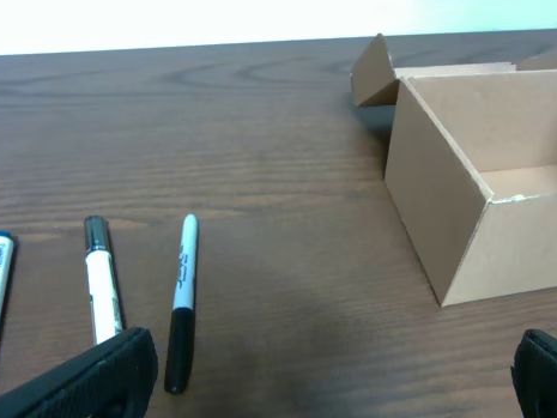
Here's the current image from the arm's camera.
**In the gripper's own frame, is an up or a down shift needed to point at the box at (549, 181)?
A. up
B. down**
B. down

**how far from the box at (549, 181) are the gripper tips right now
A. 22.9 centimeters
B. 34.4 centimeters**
B. 34.4 centimeters

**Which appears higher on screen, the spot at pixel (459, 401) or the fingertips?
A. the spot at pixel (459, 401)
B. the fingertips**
B. the fingertips

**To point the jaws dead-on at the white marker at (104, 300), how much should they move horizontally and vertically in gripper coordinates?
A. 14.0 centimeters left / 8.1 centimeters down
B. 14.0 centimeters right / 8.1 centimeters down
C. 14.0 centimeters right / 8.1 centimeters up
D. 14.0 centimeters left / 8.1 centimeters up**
A. 14.0 centimeters left / 8.1 centimeters down

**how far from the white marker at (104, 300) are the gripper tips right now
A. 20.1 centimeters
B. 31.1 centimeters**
A. 20.1 centimeters

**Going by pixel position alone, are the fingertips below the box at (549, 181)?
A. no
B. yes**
B. yes

